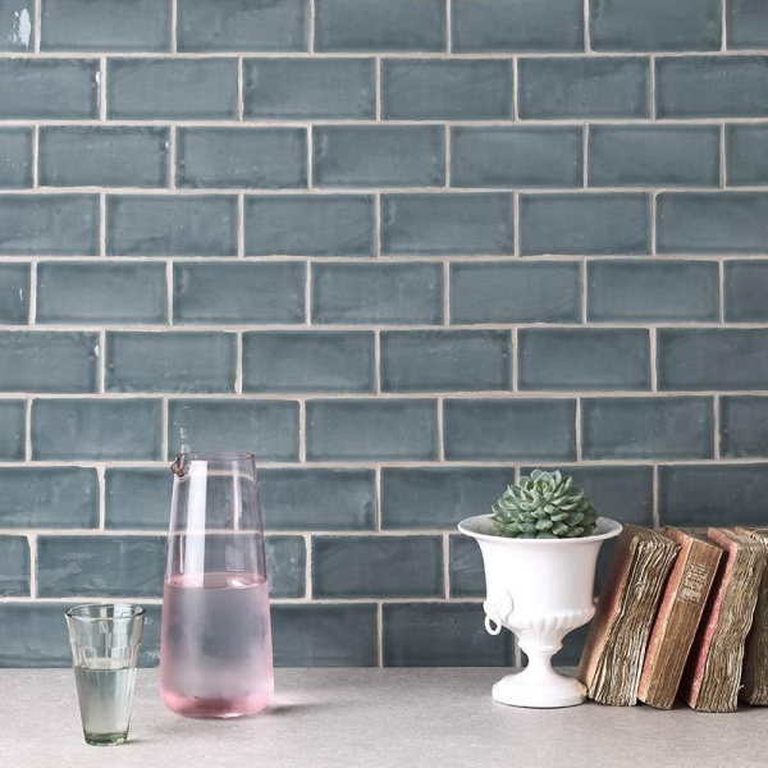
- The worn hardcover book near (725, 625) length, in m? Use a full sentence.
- The maximum extent of the worn hardcover book near (725, 625) is roughly 0.2m.
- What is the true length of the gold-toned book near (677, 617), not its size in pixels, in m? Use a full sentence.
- The span of the gold-toned book near (677, 617) along its longest direction is 0.2m.
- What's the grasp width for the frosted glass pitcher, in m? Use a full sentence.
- The frosted glass pitcher has a width of 0.1m.
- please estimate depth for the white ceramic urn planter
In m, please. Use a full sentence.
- The distance from the camera to the white ceramic urn planter is 1.8m.
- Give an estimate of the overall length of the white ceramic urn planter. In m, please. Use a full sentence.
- At its longest, the white ceramic urn planter measures roughly 0.2m.
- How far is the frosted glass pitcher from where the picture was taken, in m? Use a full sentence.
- The range from the camera to the frosted glass pitcher is 1.8m.
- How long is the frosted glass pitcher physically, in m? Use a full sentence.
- Tip to tip, the frosted glass pitcher measures about 0.3m.
